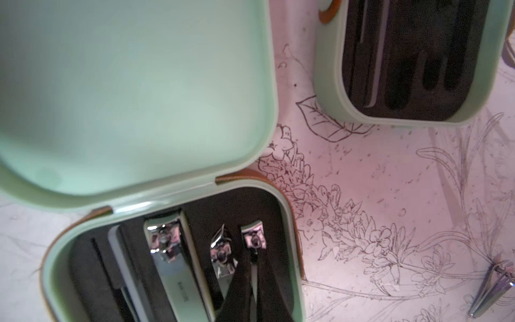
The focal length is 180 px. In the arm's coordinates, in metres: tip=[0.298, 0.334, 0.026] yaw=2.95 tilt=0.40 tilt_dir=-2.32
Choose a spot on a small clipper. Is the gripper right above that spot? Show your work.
Small clipper: at (167, 230)
Spot straight below the gripper: (253, 256)
Offset right in the picture ≈ -0.042 m
Offset up in the picture ≈ 0.019 m
Picture right, in the arm's axes = (cos(yaw), sin(yaw)) = (cos(2.95), sin(2.95)) = (-0.982, 0.190)
Picture up, in the arm's axes = (-sin(yaw), cos(yaw)) = (-0.190, -0.982)
Move = offset right * picture right + offset up * picture up = -0.042 * (-0.982, 0.190) + 0.019 * (-0.190, -0.982) = (0.038, -0.027) m
Goal = tip + move = (0.298, 0.334) + (0.038, -0.027) = (0.336, 0.307) m
Distance to move = sqrt(0.038^2 + (-0.027)^2) = 0.047 m
Lined up (within 0.02 m)? 0.047 >= 0.02, so no
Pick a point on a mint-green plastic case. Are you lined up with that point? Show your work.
Mint-green plastic case: at (138, 92)
Spot straight below the gripper: (253, 256)
Offset right in the picture ≈ -0.053 m
Offset up in the picture ≈ 0.078 m
Picture right, in the arm's axes = (cos(yaw), sin(yaw)) = (cos(2.95), sin(2.95)) = (-0.982, 0.190)
Picture up, in the arm's axes = (-sin(yaw), cos(yaw)) = (-0.190, -0.982)
Move = offset right * picture right + offset up * picture up = -0.053 * (-0.982, 0.190) + 0.078 * (-0.190, -0.982) = (0.037, -0.087) m
Goal = tip + move = (0.298, 0.334) + (0.037, -0.087) = (0.335, 0.247) m
Distance to move = sqrt(0.037^2 + (-0.087)^2) = 0.095 m
Lined up (within 0.02 m)? 0.095 >= 0.02, so no
